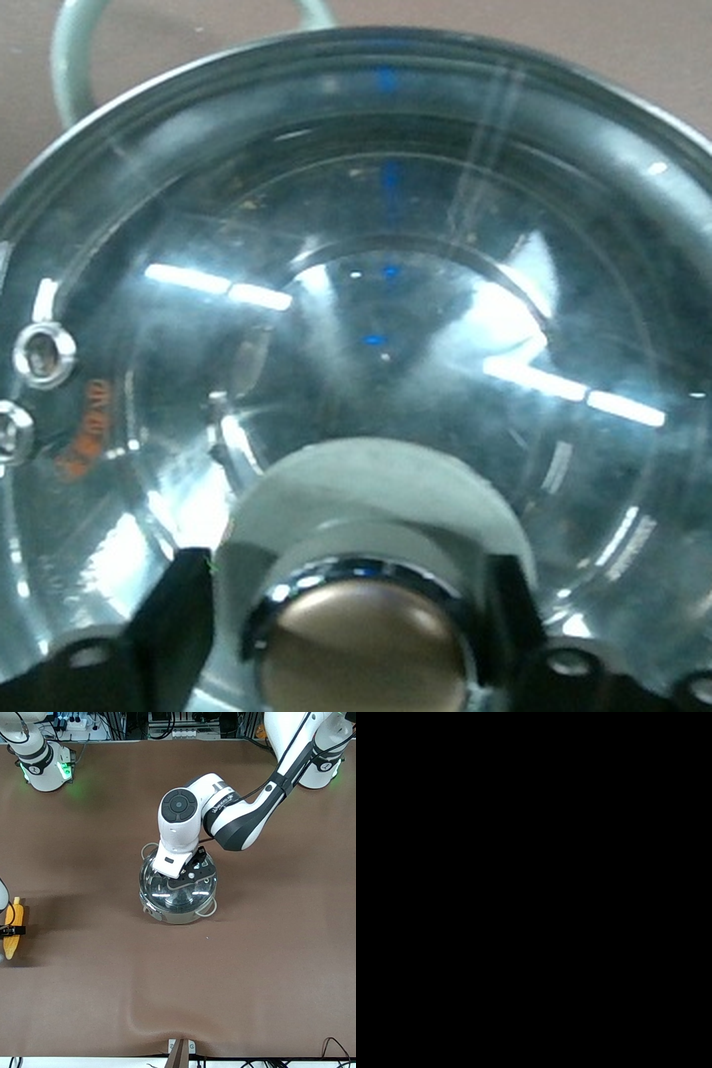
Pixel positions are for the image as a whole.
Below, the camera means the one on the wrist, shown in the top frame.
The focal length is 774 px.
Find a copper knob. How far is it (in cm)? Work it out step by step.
Position in the image: (361, 667)
Opposite edges: (262, 684), (467, 657)
Size in the image = sqrt((467 - 262)^2 + (684 - 657)^2) = 207 px
Actual size ≈ 3.7 cm
Distance = focal length * actual size / size in the image = 774 * 3.7 / 207 = 13.8 cm
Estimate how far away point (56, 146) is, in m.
0.173
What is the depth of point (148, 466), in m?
0.217
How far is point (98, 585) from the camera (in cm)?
21.3
